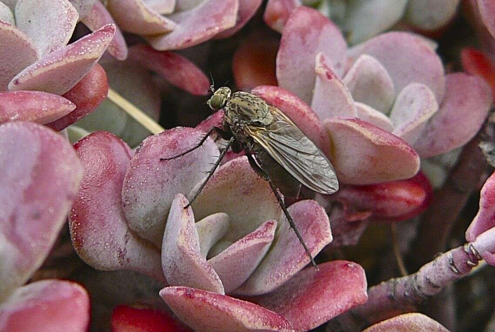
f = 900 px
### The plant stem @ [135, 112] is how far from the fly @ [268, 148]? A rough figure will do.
Around 0.01 m.

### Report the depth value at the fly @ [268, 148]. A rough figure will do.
0.06 m or so.

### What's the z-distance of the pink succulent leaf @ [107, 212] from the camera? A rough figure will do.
Maybe 0.05 m.

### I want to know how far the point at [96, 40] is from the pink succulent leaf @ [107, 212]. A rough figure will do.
Around 0.01 m.

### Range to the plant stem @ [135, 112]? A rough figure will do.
0.07 m.

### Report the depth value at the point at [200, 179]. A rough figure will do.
About 0.06 m.

